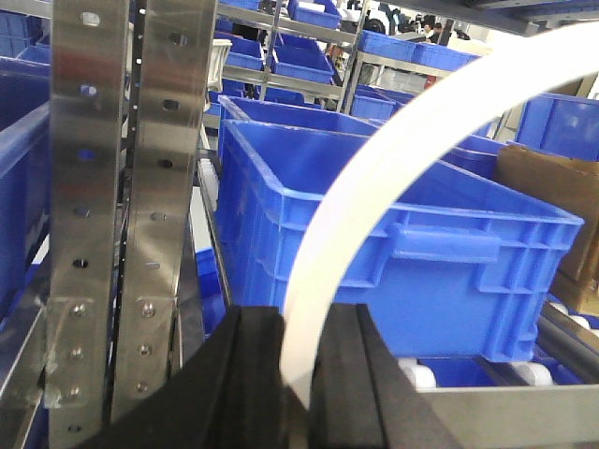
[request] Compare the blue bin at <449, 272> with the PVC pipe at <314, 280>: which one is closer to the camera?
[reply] the PVC pipe
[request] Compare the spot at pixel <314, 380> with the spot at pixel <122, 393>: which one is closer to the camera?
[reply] the spot at pixel <314, 380>
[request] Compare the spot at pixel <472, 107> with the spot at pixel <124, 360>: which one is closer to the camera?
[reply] the spot at pixel <472, 107>
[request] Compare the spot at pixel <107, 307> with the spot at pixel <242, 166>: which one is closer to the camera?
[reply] the spot at pixel <107, 307>
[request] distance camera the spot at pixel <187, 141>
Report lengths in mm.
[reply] 384 mm
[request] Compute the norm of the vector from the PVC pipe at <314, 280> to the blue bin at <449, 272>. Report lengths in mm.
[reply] 391 mm
